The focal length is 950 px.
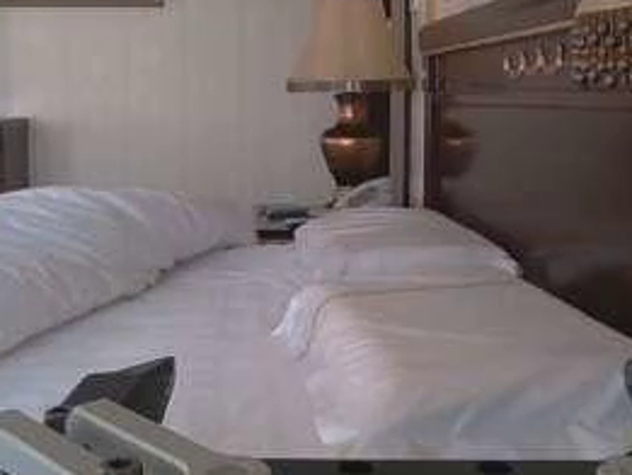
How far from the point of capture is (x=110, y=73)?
4.327m

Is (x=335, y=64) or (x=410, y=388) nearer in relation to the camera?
(x=410, y=388)

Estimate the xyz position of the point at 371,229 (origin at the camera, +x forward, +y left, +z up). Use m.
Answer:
(2.174, -0.129, 0.023)

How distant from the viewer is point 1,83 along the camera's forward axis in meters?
4.297

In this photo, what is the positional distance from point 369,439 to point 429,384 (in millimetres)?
88

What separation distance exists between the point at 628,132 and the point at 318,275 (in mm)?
813

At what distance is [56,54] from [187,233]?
2424mm

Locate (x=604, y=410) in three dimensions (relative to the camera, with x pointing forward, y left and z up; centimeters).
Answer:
(102.6, -31.1, -18.5)

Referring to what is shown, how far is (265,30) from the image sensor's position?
435.2 centimetres

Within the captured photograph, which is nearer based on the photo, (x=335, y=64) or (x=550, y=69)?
(x=550, y=69)

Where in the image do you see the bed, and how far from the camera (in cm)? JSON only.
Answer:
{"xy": [393, 347], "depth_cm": 117.1}

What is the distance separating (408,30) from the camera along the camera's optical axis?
324.9 centimetres

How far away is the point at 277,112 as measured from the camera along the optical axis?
14.471 feet

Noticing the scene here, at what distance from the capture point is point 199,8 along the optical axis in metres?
4.314

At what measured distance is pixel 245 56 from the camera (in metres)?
4.363

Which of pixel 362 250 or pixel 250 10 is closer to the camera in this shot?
pixel 362 250

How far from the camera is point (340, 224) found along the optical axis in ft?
7.547

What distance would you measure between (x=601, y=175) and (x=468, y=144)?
84.7 centimetres
